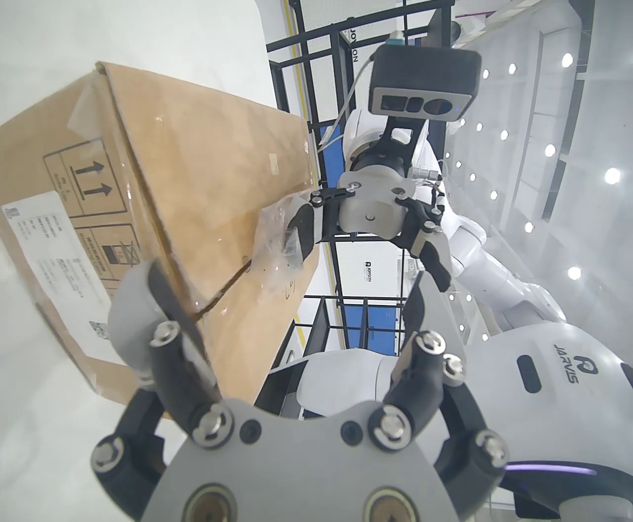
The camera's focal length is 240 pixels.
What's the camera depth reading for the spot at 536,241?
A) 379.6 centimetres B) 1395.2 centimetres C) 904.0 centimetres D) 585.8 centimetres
A)
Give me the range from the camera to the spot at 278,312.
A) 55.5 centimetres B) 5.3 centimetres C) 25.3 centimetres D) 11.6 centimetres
C)
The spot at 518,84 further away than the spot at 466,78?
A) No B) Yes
B)
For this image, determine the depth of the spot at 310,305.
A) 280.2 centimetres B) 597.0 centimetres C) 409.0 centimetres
A)
